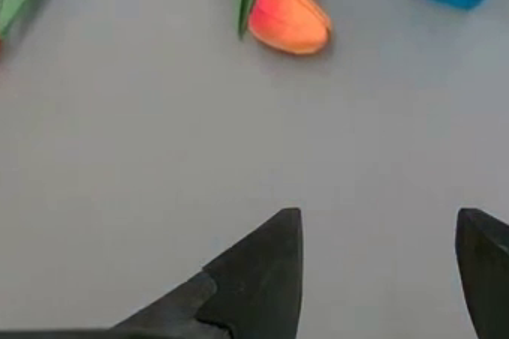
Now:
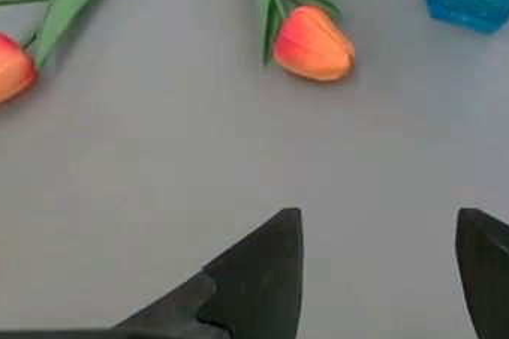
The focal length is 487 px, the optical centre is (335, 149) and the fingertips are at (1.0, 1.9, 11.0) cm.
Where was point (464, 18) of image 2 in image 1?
out of view
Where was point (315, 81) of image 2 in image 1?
[291, 55]
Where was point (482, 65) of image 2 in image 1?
[462, 42]
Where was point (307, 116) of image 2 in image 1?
[283, 90]
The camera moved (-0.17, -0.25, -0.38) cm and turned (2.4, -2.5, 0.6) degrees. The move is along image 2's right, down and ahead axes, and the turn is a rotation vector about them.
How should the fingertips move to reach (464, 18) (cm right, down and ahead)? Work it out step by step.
Match in image 1: out of view, so can't triangulate
Depth ≈ 28.1 cm
Right of the camera = (x - centre x) × depth / focal length = (464 - 335) × 28.1 / 487 = 7.4 cm
Down from the camera = (y - centre y) × depth / focal length = (18 - 149) × 28.1 / 487 = -7.6 cm
Offset = (right, down, depth) - fingertips = (7.4, -7.6, 28.1) - (1.0, 1.9, 11.0) = (6.4, -9.5, 17.1) cm
Is that point where the fingertips would close? no
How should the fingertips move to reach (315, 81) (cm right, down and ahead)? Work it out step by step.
Match in image 1: (291, 55)
Lens distortion: small
Corrected for the turn = (291, 55) rotated by (-2.4, 2.5, -0.6) degrees = (312, 77)
Shift in y = 77 - 81 = -4 px, too small to triangulate
Depth ≈ 27.6 cm
Right of the camera = (x - centre x) × depth / focal length = (315 - 335) × 27.6 / 487 = -1.1 cm
Down from the camera = (y - centre y) × depth / focal length = (81 - 149) × 27.6 / 487 = -3.9 cm
Offset = (right, down, depth) - fingertips = (-1.1, -3.9, 27.6) - (1.0, 1.9, 11.0) = (-2.1, -5.8, 16.6) cm
Is that point where the fingertips would close? no
